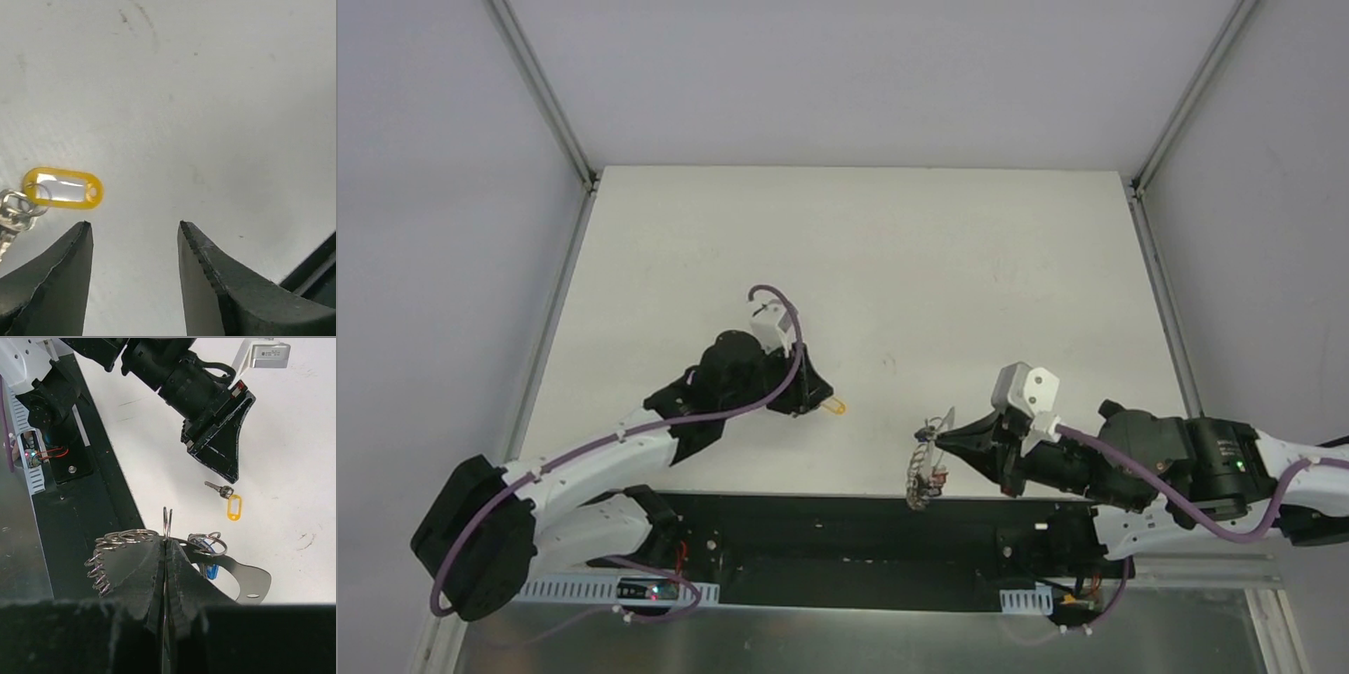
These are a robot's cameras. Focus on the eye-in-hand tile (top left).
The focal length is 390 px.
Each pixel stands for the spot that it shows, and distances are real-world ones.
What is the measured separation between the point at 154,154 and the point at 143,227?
0.162 feet

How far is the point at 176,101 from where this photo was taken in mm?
282

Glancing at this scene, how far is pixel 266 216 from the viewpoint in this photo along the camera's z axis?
0.322 meters

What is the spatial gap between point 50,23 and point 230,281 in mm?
205

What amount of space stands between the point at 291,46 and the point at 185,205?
180 millimetres

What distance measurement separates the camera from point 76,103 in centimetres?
24.0

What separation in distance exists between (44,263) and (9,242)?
0.129m

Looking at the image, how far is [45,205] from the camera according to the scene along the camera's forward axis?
0.223 meters

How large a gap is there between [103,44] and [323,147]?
224 mm

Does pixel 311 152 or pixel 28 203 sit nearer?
pixel 28 203

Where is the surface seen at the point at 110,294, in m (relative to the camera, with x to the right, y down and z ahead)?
(-0.036, 0.080, 0.242)

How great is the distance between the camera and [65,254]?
10.3cm

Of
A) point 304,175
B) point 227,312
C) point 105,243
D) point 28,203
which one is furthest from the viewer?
point 304,175

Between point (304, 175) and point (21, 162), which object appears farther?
point (304, 175)

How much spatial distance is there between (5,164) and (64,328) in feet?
0.482

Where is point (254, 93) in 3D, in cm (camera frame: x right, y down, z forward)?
(6.9, -6.0, 32.5)

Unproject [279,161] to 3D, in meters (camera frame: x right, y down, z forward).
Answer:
(0.092, -0.005, 0.335)

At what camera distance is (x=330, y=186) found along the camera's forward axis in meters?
0.369

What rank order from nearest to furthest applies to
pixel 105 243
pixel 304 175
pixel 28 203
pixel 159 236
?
1. pixel 28 203
2. pixel 105 243
3. pixel 159 236
4. pixel 304 175

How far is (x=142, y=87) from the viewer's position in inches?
10.55

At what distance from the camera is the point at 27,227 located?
0.217m

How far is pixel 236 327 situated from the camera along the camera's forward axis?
0.207ft

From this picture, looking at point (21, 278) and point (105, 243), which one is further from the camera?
point (105, 243)
